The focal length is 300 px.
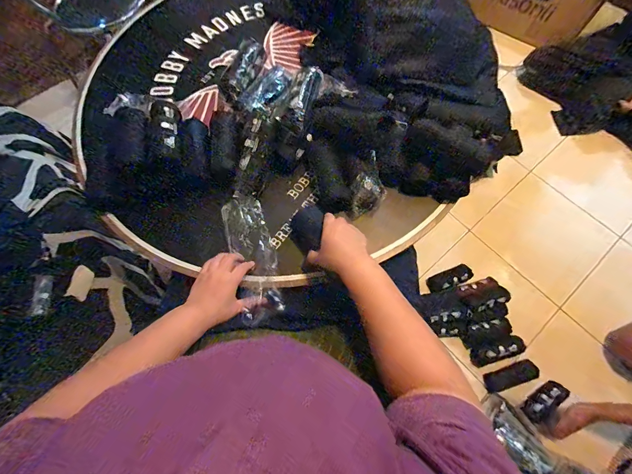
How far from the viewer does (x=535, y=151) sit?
1279 millimetres

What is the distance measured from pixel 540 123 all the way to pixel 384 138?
1.110 meters

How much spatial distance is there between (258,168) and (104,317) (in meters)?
0.762

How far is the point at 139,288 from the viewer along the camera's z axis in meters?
1.046

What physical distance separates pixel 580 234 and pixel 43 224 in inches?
73.38

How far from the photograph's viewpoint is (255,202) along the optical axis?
2.040 ft

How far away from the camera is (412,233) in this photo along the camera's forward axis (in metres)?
0.606

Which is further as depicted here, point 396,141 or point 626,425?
point 626,425

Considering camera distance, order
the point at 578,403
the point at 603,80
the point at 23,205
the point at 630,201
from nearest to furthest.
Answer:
1. the point at 578,403
2. the point at 23,205
3. the point at 630,201
4. the point at 603,80

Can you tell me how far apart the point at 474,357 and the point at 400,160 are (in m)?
0.758

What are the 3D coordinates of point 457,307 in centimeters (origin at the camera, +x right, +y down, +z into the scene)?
(46.5, 23.2, 99.9)

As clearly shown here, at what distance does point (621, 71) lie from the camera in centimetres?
132.6

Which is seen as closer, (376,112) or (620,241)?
(376,112)

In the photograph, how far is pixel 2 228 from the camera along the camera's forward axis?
1068mm

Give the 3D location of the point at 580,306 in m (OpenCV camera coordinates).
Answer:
(0.966, 0.255, 1.115)

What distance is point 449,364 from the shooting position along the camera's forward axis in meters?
0.419

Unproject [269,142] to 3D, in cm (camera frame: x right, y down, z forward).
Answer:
(-9.1, -18.7, 60.3)

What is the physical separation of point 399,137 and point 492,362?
0.816m

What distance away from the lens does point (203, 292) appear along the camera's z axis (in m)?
0.498

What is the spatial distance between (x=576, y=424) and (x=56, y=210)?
1637 mm

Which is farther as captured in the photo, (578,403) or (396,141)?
(578,403)

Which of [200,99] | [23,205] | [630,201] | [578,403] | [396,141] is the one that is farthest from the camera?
[630,201]

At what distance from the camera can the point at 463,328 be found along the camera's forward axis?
1013mm
